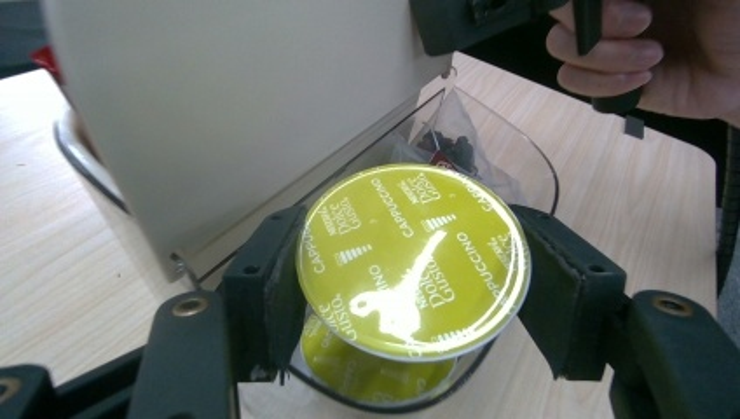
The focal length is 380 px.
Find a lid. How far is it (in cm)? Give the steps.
Location: (412, 257)
Edge pixels: (297, 262), (527, 262)
Size in pixels = 527 - 297 = 230 px
Physical size ≈ 4.8 cm
Depth = focal length · physical size / size in pixels = 380 · 4.8 / 230 = 7.9 cm
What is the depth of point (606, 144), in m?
0.404
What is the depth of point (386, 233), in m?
0.084
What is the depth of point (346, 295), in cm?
7.6
